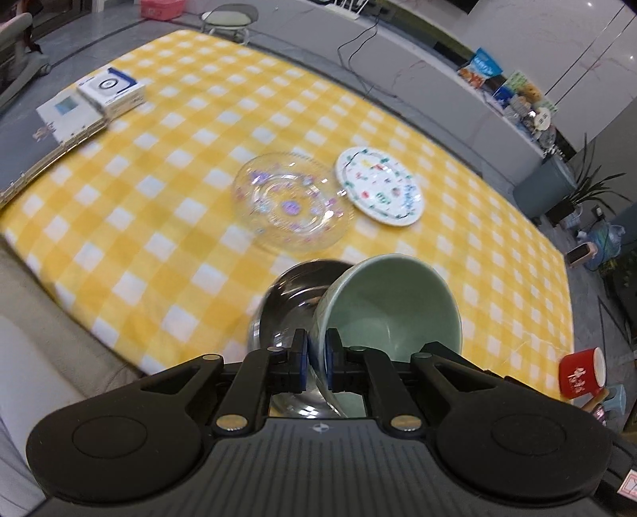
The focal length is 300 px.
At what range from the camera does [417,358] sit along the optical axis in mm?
94

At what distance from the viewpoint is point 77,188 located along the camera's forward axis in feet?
0.804

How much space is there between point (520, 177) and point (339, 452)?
6.323ft

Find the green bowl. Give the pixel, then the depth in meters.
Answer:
(391, 306), 0.181 meters

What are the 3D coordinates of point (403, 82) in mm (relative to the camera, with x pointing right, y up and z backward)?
(444, 983, -1328)

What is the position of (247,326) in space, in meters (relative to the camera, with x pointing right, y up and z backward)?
(-0.065, -0.055, -0.261)

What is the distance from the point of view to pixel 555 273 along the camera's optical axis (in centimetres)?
53.5

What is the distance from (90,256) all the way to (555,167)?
5.986ft

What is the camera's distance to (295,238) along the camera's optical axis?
318 millimetres

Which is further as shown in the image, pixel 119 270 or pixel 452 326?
pixel 119 270

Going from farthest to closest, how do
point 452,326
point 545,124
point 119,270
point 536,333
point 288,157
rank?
point 545,124, point 536,333, point 288,157, point 119,270, point 452,326

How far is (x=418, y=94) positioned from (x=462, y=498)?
1.707 m

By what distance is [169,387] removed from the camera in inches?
2.97

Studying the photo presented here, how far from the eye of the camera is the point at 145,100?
13.01 inches

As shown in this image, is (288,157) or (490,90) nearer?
(288,157)

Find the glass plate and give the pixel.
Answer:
(293, 205)

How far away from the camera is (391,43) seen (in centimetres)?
117.2

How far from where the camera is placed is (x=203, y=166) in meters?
0.318

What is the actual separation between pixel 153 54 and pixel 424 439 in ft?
2.124

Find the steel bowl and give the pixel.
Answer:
(287, 302)
